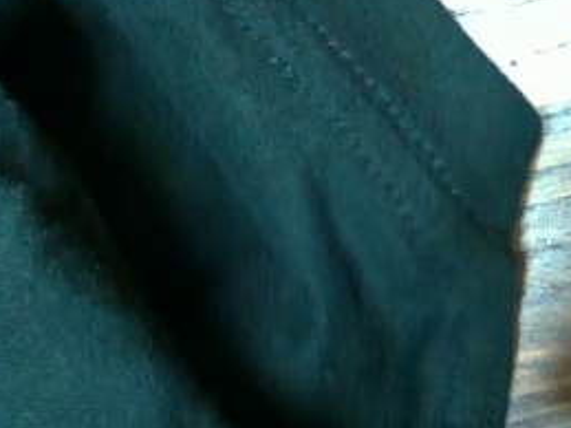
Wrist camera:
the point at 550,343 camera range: 11.1 cm
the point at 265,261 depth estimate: 12.0 cm
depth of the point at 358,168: 11.1 cm
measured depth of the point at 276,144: 11.5 cm
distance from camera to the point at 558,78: 10.8 cm
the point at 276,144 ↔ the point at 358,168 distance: 1.4 cm
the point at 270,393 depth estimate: 12.1 cm
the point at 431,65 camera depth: 11.1 cm
